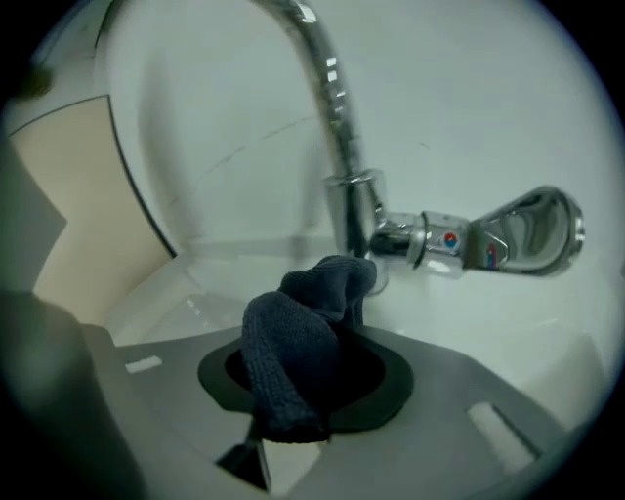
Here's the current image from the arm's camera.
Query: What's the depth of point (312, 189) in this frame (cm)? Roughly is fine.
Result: 18 cm.
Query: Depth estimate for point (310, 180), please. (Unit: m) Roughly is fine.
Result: 0.17 m.
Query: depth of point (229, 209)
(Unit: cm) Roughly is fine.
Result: 26 cm.
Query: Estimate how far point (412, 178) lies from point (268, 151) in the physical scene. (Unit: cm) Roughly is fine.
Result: 17 cm.
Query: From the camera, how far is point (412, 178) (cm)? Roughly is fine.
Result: 13 cm.
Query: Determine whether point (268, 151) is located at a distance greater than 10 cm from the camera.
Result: Yes.
